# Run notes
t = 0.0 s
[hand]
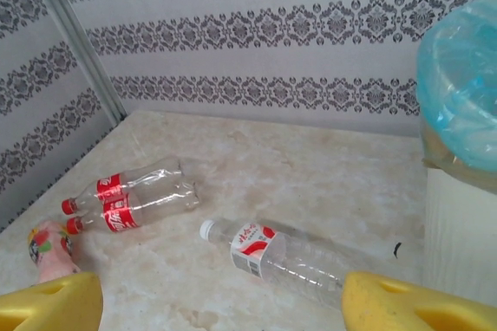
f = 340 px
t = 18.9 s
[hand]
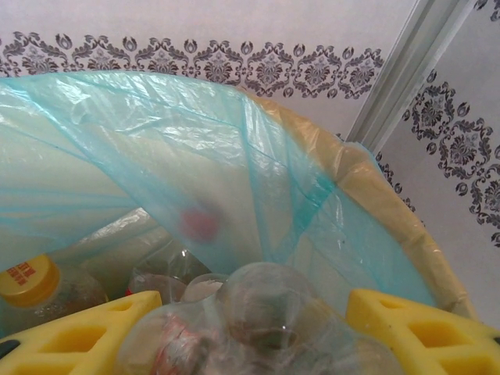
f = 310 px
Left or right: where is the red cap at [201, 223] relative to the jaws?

left

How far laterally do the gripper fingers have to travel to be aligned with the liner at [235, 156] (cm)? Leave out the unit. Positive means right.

-0.9

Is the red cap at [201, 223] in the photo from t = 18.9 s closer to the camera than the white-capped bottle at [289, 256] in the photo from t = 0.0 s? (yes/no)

yes

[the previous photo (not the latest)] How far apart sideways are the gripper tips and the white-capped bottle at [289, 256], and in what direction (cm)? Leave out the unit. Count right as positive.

8.9

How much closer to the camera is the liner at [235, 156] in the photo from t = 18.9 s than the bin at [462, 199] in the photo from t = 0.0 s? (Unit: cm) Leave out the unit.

2.9

